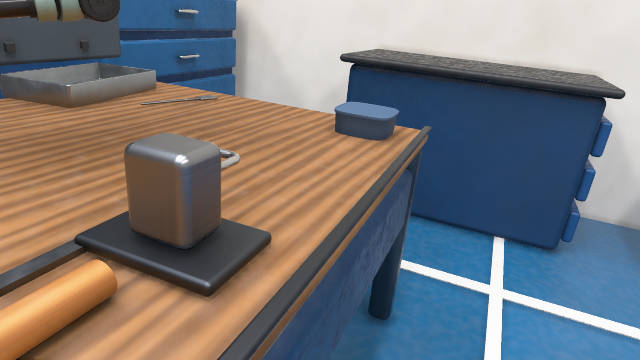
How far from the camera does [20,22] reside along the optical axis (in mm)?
1506

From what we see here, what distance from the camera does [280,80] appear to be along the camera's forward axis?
3718 millimetres

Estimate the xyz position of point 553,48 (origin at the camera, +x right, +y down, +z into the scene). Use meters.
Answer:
(1.579, -0.889, 2.840)

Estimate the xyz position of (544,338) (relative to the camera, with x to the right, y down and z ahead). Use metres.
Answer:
(0.978, 0.690, 1.829)

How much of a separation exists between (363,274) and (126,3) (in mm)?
2252

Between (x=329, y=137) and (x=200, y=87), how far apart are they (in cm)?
219.1

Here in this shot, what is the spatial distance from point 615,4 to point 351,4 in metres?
1.752

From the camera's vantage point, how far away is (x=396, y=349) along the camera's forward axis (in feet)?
5.543

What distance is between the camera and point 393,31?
3.213 metres

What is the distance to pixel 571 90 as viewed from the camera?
2.191 meters

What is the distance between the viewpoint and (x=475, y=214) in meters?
2.642

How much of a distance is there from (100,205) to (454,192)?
224.3 cm

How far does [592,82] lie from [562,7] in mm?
729

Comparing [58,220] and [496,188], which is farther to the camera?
[496,188]

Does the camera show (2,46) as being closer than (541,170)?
Yes

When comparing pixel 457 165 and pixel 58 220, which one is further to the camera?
pixel 457 165

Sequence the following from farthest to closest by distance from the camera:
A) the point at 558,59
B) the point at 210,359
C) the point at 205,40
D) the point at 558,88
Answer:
the point at 205,40, the point at 558,59, the point at 558,88, the point at 210,359

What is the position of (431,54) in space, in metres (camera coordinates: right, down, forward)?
(0.838, -0.943, 3.157)

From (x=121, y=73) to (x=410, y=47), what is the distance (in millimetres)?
2130

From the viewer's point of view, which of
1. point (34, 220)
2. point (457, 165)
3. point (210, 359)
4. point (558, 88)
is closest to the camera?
point (210, 359)

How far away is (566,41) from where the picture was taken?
2799 millimetres

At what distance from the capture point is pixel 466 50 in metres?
3.054

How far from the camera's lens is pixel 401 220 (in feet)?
5.138
